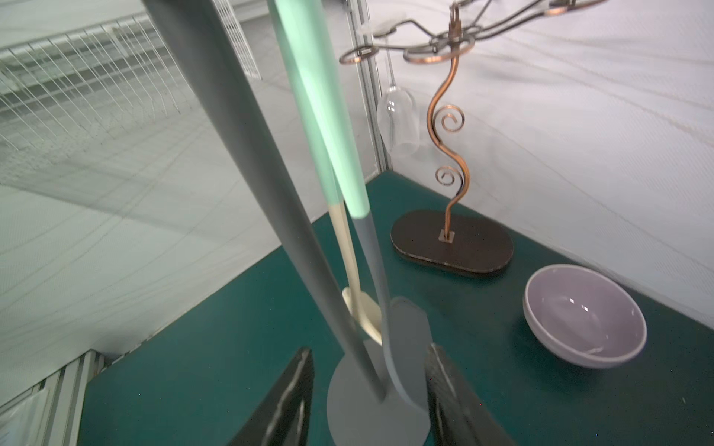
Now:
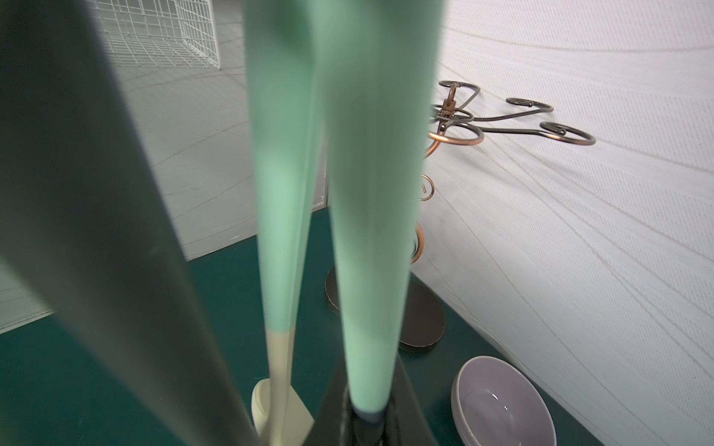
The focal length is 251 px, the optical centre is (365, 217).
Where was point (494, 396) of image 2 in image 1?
[572, 300]
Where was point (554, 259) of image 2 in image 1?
[622, 148]
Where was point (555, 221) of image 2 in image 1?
[613, 104]
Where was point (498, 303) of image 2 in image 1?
[569, 214]
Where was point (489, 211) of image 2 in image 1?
[537, 120]
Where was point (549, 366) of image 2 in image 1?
[644, 267]
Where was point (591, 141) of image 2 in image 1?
out of view
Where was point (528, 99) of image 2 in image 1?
out of view
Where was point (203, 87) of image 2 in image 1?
[257, 101]
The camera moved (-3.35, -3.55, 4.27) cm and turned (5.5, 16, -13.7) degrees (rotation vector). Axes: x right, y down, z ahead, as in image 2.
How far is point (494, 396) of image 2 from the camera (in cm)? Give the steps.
Match in image 1: (572, 300)
Lens distortion: small, but non-square pixels can throw off triangulation
Depth by eye ≈ 35.2 cm
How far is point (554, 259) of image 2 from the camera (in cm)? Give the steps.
Match in image 1: (622, 148)
Lens distortion: small
Without the rotation = (622, 148) rotated by (-5.5, -16, 13.7) degrees = (511, 226)
Parallax in x = 511 − 554 = -43 px
Pixels from centre = 511 − 365 = 146 px
Depth = (focal length × move right − pixels from centre × move ahead) / parallax = (251 × (-3.35) − 146 × 4.27) / (-43) = (-840.85 − 623.42) / (-43) = -1464.27 / (-43) = 34.1 cm
